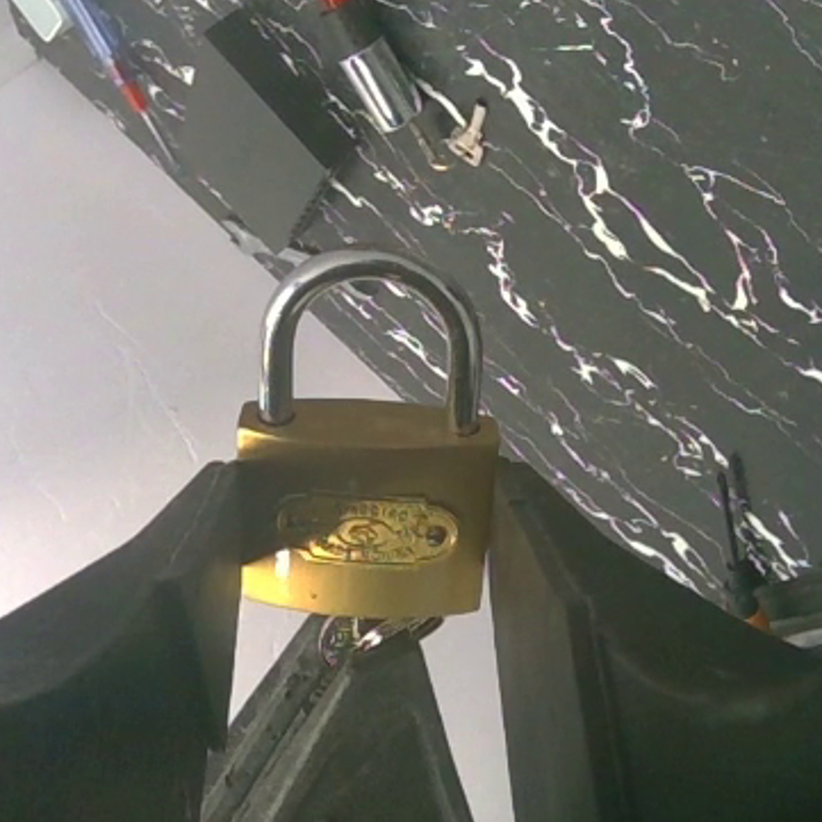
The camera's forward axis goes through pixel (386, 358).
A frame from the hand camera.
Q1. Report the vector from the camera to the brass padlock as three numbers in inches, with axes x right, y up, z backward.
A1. (-0.1, -0.6, -5.4)

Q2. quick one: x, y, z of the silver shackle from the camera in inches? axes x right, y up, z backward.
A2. (-0.3, 0.5, -5.5)

